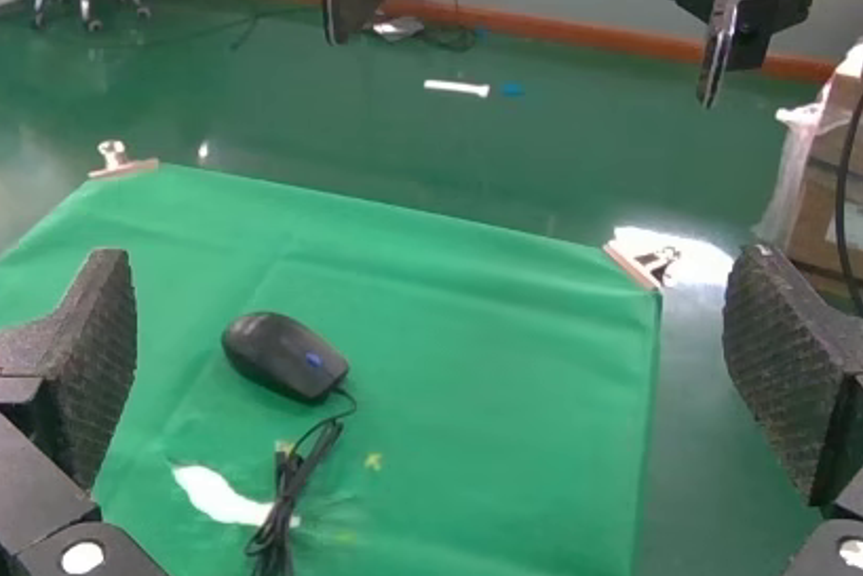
- What's the camera depth reading for the mouse? [millimetres] Number only.
= 703
- What's the minimum gripper opening that fits around the mouse? [millimetres] Number only.
= 58
- Need the mouse's length. [millimetres] Number only.
= 98
